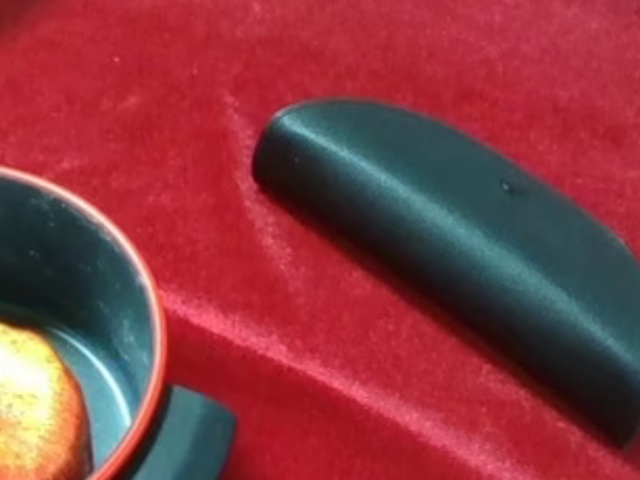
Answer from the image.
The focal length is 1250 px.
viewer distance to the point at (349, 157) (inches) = 18.6
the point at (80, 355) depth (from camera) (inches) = 17.4
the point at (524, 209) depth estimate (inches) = 18.5
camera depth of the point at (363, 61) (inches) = 22.2
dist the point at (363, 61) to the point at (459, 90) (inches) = 1.8
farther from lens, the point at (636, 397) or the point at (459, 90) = point at (459, 90)
